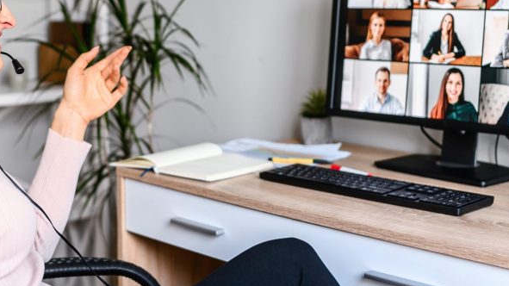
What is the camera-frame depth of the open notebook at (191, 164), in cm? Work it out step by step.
Opposite edges: (109, 164), (273, 163)
Physical size parallel to the image plane ≈ 35.5 cm
Size in pixels = √((273 - 109)² + (164 - 163)²) = 164 px
Focal length ≈ 870 px
Distance from the camera = focal length × physical size / size in pixels = 870 × 35.5 / 164 = 188.3 cm
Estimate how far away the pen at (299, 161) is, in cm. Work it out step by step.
Opposite edges: (268, 160), (331, 161)
Physical size parallel to the image plane ≈ 14.2 cm
Size in pixels = √((331 - 268)² + (161 - 160)²) = 63 px
Distance from the camera = focal length × physical size / size in pixels = 870 × 14.2 / 63 = 196.1 cm
